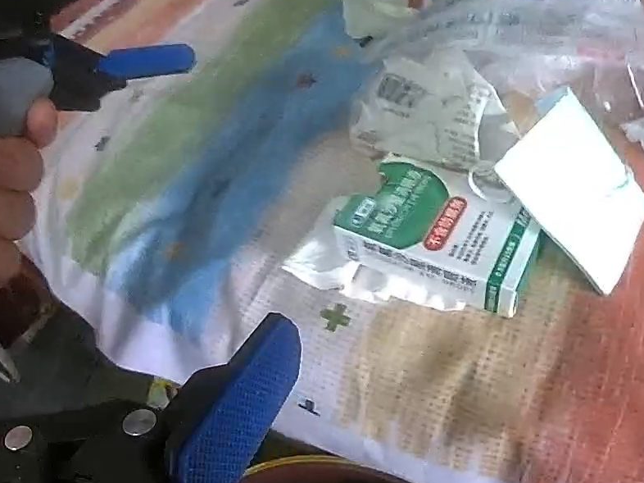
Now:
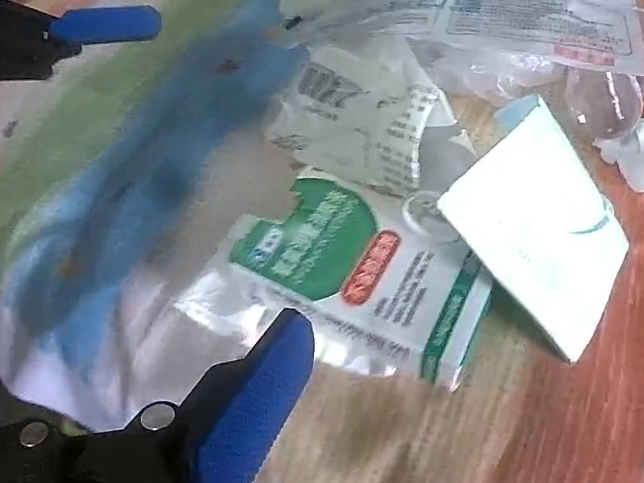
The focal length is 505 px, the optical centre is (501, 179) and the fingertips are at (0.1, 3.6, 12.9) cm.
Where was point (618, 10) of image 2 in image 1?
[627, 17]
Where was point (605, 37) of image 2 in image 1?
[616, 39]
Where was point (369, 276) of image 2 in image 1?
[444, 230]
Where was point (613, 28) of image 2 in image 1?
[622, 31]
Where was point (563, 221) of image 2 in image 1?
[594, 185]
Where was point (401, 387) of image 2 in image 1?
[469, 319]
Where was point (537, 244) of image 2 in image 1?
[574, 203]
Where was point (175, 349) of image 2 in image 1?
[282, 305]
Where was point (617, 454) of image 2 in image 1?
[643, 370]
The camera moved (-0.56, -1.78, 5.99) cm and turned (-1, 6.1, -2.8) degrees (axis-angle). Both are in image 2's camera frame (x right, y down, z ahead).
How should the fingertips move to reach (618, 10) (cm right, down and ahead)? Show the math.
Same point in image 1: (627, 17)
Lens distortion: too large to triangulate
Estimated depth ≈ 22.2 cm
Right of the camera ≈ 5.5 cm
Down from the camera ≈ -7.9 cm
Offset = (right, down, depth) - fingertips = (5.5, -7.9, 22.2) - (0.1, 3.6, 12.9) = (5.4, -11.5, 9.3) cm
Between the fingers? no
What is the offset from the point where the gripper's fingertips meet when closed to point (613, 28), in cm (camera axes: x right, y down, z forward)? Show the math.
Same point in image 1: (622, 31)
Lens distortion: too large to triangulate
Estimated depth ≈ 21.3 cm
Right of the camera ≈ 5.0 cm
Down from the camera ≈ -6.7 cm
Offset = (right, down, depth) - fingertips = (5.0, -6.7, 21.3) - (0.1, 3.6, 12.9) = (4.9, -10.3, 8.4) cm
Between the fingers? no
